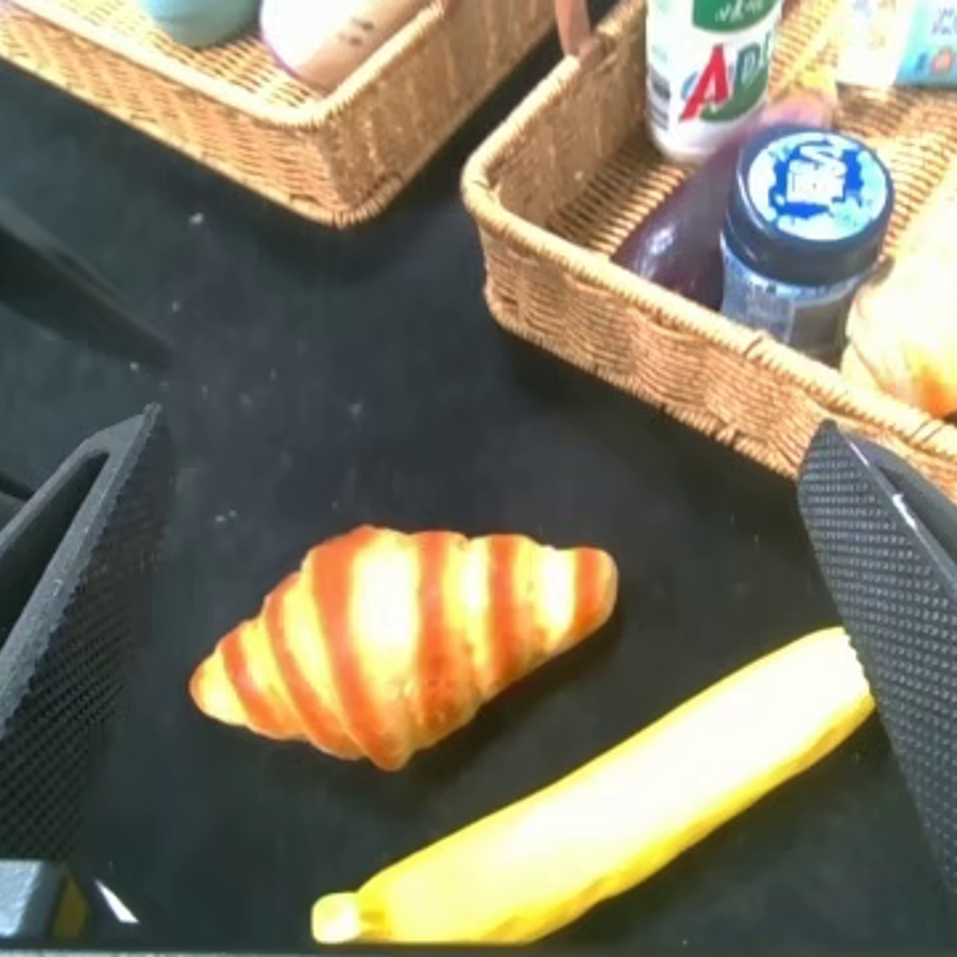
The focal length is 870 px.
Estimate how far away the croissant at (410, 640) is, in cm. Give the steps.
Physical size ≈ 7.6 cm
Endpoints: (337, 538), (467, 720)
Size in pixels = √((467 − 337)² + (720 − 538)²) = 224 px
Depth = focal length × physical size ÷ size in pixels = 870 × 7.6 ÷ 224 = 29.5 cm
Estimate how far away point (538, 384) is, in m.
0.365
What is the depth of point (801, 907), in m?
0.260
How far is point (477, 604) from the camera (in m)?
0.288
